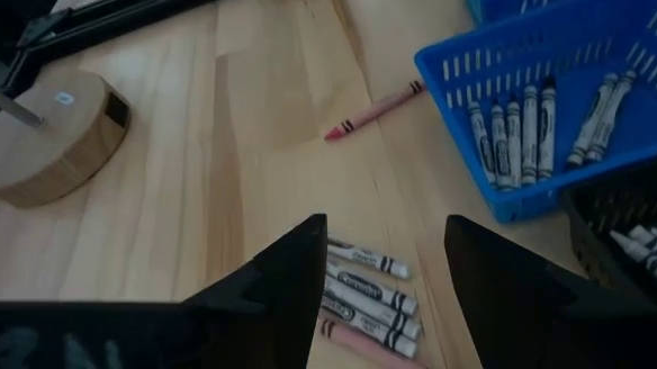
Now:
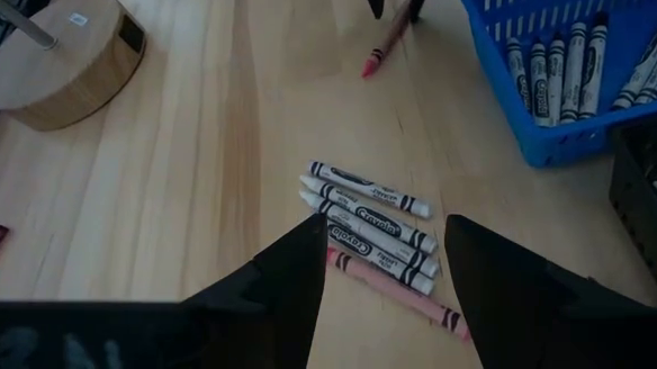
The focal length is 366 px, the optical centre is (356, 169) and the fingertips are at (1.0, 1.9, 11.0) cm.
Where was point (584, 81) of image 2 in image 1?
[539, 140]
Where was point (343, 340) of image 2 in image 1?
out of view
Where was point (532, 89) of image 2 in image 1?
[494, 149]
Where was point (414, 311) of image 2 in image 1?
out of view
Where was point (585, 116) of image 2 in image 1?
[543, 173]
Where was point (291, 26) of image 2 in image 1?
[269, 96]
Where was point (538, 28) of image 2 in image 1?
[495, 92]
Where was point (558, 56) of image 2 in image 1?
[515, 117]
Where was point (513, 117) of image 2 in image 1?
[478, 176]
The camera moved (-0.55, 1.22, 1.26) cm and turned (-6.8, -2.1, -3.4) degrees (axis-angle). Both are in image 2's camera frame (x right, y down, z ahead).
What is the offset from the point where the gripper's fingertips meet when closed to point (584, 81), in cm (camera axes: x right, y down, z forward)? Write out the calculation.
In image 1: (539, 140)
Lens distortion: small
Corrected for the turn = (539, 140) rotated by (6.8, 2.1, 3.4) degrees = (562, 106)
Shift in y = 106 − 81 = 25 px
Pixels from centre = 106 − 169 = -63 px
Depth = (focal length × move down − pixels from centre × move ahead) ÷ shift = (366 × 1.22 − (-63) × 1.26) ÷ 25 = (446.52 − (-79.38)) ÷ 25 = 525.9 ÷ 25 = 21.0 cm
Right of the camera = (x − centre x) × depth ÷ focal length = (584 − 356) × 21.0 ÷ 366 = 13.1 cm
Down from the camera = (y − centre y) × depth ÷ focal length = (81 − 169) × 21.0 ÷ 366 = -5.0 cm
From the fingertips = (right, down, depth) − fingertips = (13.1, -5.0, 21.0) − (1.0, 1.9, 11.0) = (12.1, -6.9, 10.0) cm
Would the fingertips close on that exact spot? no
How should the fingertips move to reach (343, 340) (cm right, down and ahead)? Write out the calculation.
In image 1: out of view, so can't triangulate
Depth by eye ≈ 18.1 cm
Right of the camera = (x − centre x) × depth ÷ focal length = (343 − 356) × 18.1 ÷ 366 = -0.6 cm
Down from the camera = (y − centre y) × depth ÷ focal length = (340 − 169) × 18.1 ÷ 366 = 8.5 cm
From the fingertips = (right, down, depth) − fingertips = (-0.6, 8.5, 18.1) − (1.0, 1.9, 11.0) = (-1.6, 6.6, 7.1) cm
Would the fingertips close on that exact spot? no
